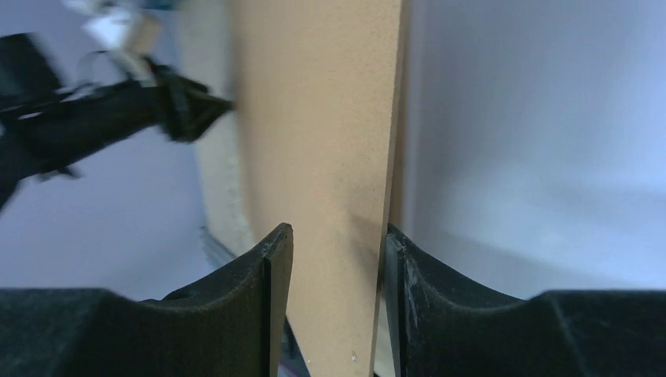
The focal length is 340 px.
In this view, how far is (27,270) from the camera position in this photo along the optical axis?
588 mm

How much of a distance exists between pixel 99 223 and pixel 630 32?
2.520 ft

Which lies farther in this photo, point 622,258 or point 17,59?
point 17,59

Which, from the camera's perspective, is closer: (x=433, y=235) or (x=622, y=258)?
(x=622, y=258)

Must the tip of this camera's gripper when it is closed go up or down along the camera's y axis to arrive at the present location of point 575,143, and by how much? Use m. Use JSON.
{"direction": "up", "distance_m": 0.039}

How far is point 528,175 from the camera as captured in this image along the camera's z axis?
17.9cm

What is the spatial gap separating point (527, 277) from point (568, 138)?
80 mm

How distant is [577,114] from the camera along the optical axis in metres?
0.155

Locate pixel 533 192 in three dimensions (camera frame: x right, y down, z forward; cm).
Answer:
(10.2, -0.1, 17.9)

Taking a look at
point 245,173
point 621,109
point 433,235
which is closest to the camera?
point 621,109

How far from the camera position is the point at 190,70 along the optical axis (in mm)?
578

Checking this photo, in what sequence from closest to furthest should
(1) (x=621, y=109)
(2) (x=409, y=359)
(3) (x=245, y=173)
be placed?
(2) (x=409, y=359) → (1) (x=621, y=109) → (3) (x=245, y=173)

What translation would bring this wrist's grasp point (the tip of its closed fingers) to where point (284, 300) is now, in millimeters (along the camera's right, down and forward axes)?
(-19, 25, -21)

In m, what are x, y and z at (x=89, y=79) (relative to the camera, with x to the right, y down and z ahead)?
(-0.432, -0.198, 0.583)

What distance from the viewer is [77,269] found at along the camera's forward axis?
24.88 inches

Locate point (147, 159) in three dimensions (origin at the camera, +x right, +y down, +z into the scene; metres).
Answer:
(-0.376, -0.068, 0.663)

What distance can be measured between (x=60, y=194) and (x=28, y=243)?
3.80 inches

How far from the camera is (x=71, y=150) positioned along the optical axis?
0.338 m

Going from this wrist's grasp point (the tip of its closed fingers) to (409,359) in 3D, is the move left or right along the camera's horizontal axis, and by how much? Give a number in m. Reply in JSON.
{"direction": "right", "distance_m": 0.020}

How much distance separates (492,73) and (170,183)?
672 mm

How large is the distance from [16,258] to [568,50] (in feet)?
2.621

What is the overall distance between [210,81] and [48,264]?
44.9 cm

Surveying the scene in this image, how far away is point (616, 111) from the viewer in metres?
0.144

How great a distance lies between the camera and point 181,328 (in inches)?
1.88

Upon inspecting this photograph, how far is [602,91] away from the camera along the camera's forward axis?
14.6cm

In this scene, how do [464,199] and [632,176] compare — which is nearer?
[632,176]

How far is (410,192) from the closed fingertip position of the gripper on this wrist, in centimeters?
11.2
